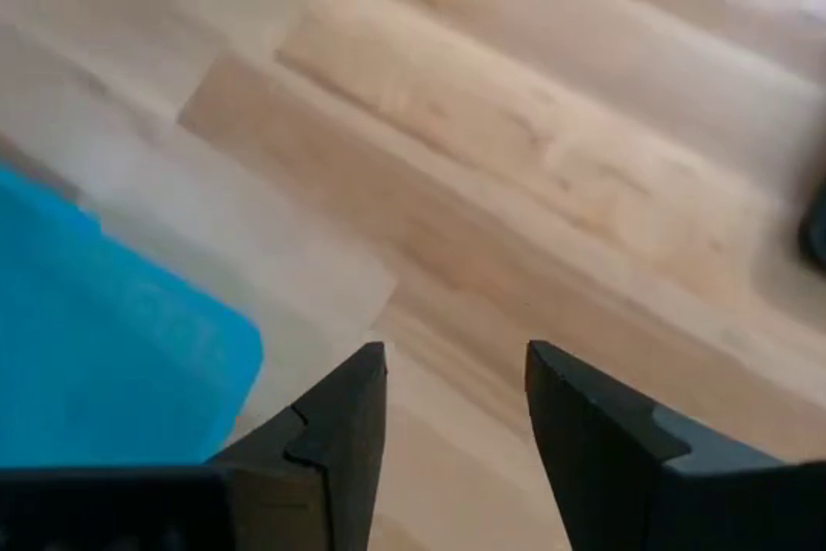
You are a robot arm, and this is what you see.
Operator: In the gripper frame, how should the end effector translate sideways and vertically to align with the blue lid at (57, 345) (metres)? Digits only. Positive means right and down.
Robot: [-0.154, 0.038]
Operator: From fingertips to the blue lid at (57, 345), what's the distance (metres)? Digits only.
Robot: 0.177
